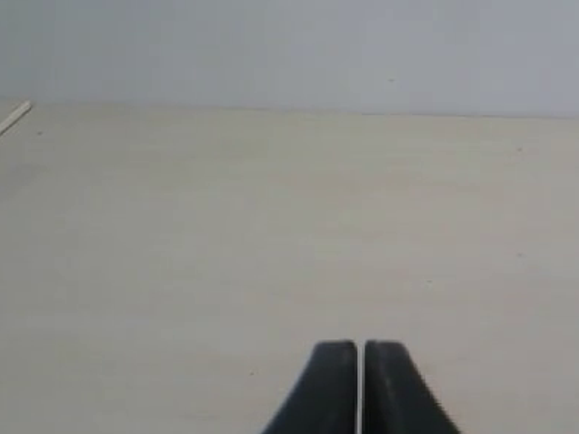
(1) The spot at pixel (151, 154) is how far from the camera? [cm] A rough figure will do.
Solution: 62 cm.
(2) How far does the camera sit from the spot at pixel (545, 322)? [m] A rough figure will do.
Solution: 0.40 m.
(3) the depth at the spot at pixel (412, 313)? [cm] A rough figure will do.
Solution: 42 cm.
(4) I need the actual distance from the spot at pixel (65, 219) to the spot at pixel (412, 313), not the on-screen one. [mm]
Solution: 261 mm.
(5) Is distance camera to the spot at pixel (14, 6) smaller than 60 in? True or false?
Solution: True.
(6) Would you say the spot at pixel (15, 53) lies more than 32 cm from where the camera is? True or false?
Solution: True.
